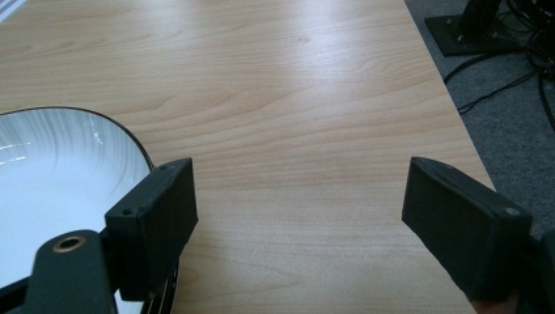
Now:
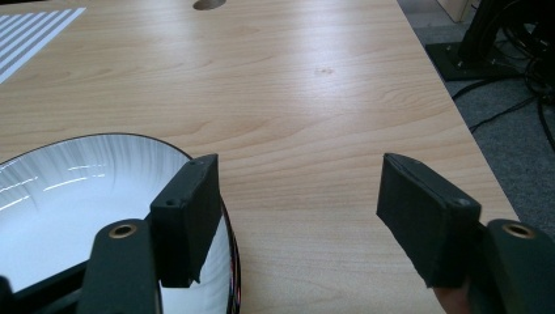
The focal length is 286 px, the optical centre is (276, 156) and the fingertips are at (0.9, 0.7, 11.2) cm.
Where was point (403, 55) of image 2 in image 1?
[387, 21]
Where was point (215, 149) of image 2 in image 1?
[177, 126]
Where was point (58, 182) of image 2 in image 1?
out of view
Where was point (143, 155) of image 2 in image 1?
[84, 131]
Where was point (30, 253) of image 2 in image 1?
out of view
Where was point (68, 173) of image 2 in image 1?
[5, 151]
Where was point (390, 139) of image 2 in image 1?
[366, 111]
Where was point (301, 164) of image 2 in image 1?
[268, 139]
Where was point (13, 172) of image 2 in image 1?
out of view
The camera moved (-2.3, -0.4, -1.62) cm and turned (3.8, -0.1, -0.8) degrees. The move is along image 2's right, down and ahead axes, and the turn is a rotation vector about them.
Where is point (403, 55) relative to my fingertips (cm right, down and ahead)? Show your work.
Match in image 1: (387, 21)
Lens distortion: small
Corrected for the turn = (387, 21) rotated by (-3.8, 0.1, 0.8) degrees = (386, 45)
Shift in x = 386 - 403 = -17 px
Pixels from centre = 386 - 276 = 110 px
Depth = (focal length × move right - pixels from centre × move ahead) / shift = (286 × (-2.3) - 110 × (-1.62)) / (-17) = (-657.8 - (-178.2)) / (-17) = -479.6 / (-17) = 28.2 cm
Right of the camera ≈ 12.6 cm
Down from the camera ≈ -10.1 cm
From the fingertips = (right, down, depth) - fingertips = (12.6, -10.1, 28.2) - (0.9, 0.7, 11.2) = (11.7, -10.8, 17.0) cm
Between the fingers? no
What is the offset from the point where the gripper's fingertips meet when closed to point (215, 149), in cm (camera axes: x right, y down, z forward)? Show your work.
Match in image 1: (177, 126)
Lens distortion: small
Corrected for the turn = (177, 126) rotated by (-3.8, 0.1, 0.8) degrees = (178, 144)
Shift in x = 178 - 215 = -37 px
Pixels from centre = 178 - 276 = -98 px
Depth = (focal length × move right - pixels from centre × move ahead) / shift = (286 × (-2.3) - (-98) × (-1.62)) / (-37) = (-657.8 - 158.76) / (-37) = -816.56 / (-37) = 22.1 cm
Right of the camera = (x - centre x) × depth / focal length = (215 - 276) × 22.1 / 286 = -4.7 cm
Down from the camera = (y - centre y) × depth / focal length = (149 - 156) × 22.1 / 286 = -0.5 cm
From the fingertips = (right, down, depth) - fingertips = (-4.7, -0.5, 22.1) - (0.9, 0.7, 11.2) = (-5.6, -1.2, 10.9) cm
Between the fingers? no
